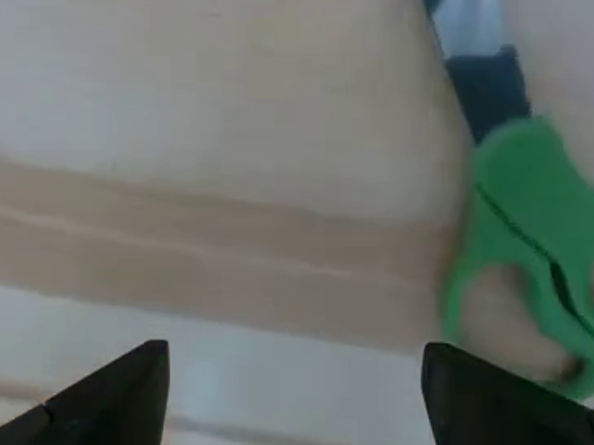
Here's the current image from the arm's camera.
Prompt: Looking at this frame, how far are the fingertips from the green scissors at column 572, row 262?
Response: It measures 6.5 cm.

